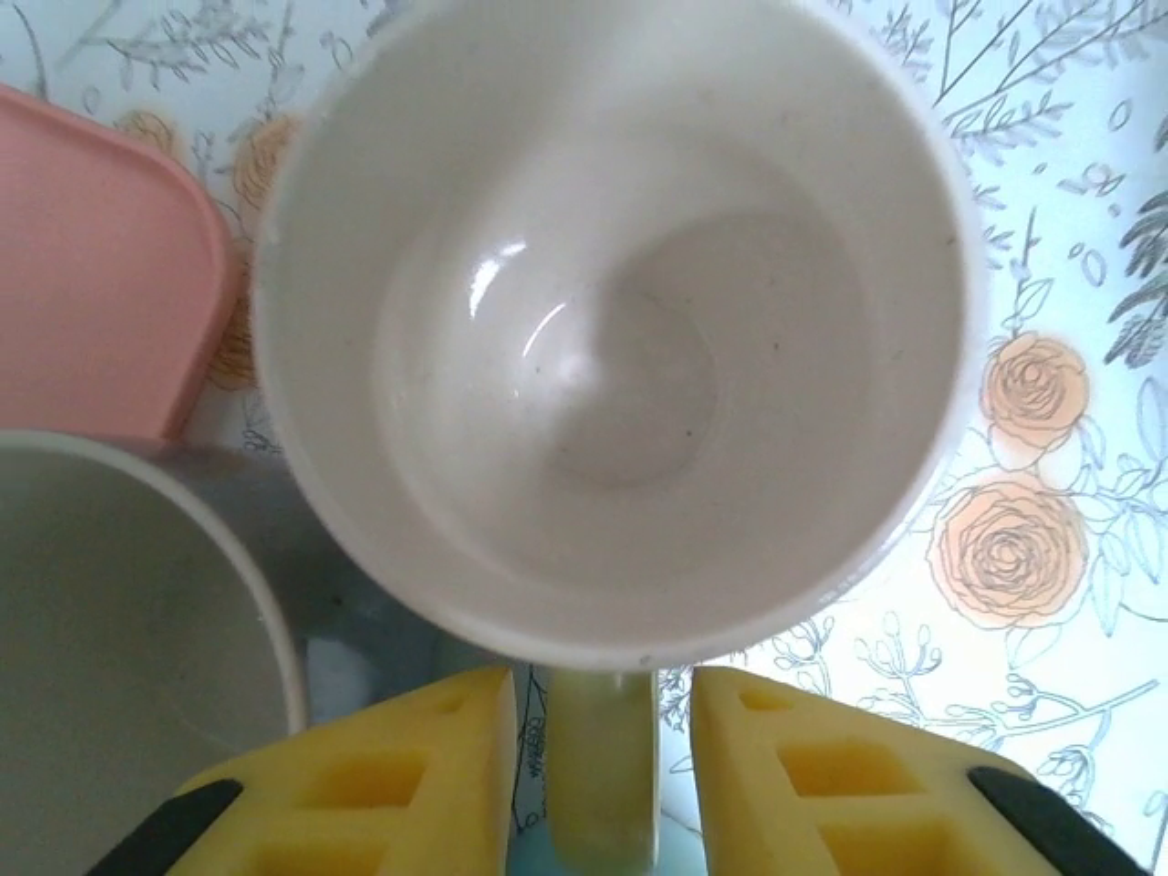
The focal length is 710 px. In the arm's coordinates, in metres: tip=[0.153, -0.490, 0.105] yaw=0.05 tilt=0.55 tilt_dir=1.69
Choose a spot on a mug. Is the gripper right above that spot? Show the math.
Mug: pixel (623, 272)
Spot straight below the gripper: (603, 699)
Offset right in the image ≈ 0.004 m
Offset up in the image ≈ 0.071 m
Image right, in the arm's axes = (cos(yaw), sin(yaw)) = (cos(0.05), sin(0.05)) = (0.999, 0.050)
Image up, in the arm's axes = (-sin(yaw), cos(yaw)) = (-0.050, 0.999)
Move = offset right × image right + offset up × image up = 0.004 × (0.999, 0.050) + 0.071 × (-0.050, 0.999) = (0.000, 0.071) m
Goal = tip + move = (0.153, -0.490) + (0.000, 0.071) = (0.153, -0.419) m
Distance to move = √(0.000² + 0.071²) = 0.071 m
Lined up (within 0.02 m)? 0.071 ≥ 0.02, so no
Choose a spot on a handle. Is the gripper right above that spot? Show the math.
Handle: pixel (603, 716)
Spot straight below the gripper: (603, 699)
Offset right in the image ≈ 0.000 m
Offset up in the image ≈ -0.002 m
Image right, in the arm's axes = (cos(yaw), sin(yaw)) = (cos(0.05), sin(0.05)) = (0.999, 0.050)
Image up, in the arm's axes = (-sin(yaw), cos(yaw)) = (-0.050, 0.999)
Move = offset right × image right + offset up × image up = 0.000 × (0.999, 0.050) + (-0.002) × (-0.050, 0.999) = (0.000, -0.002) m
Goal = tip + move = (0.153, -0.490) + (0.000, -0.002) = (0.153, -0.492) m
Distance to move = √(0.000² + (-0.002)²) = 0.002 m
Lined up (within 0.02 m)? 0.002 < 0.02, so yes
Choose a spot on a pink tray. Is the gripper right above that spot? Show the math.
Pink tray: pixel (119, 291)
Spot straight below the gripper: (603, 699)
Offset right in the image ≈ -0.129 m
Offset up in the image ≈ 0.084 m
Image right, in the arm's axes = (cos(yaw), sin(yaw)) = (cos(0.05), sin(0.05)) = (0.999, 0.050)
Image up, in the arm's axes = (-sin(yaw), cos(yaw)) = (-0.050, 0.999)
Move = offset right × image right + offset up × image up = -0.129 × (0.999, 0.050) + 0.084 × (-0.050, 0.999) = (-0.133, 0.077) m
Goal = tip + move = (0.153, -0.490) + (-0.133, 0.077) = (0.020, -0.413) m
Distance to move = √((-0.133)² + 0.077²) = 0.154 m
Lined up (within 0.02 m)? 0.154 ≥ 0.02, so no
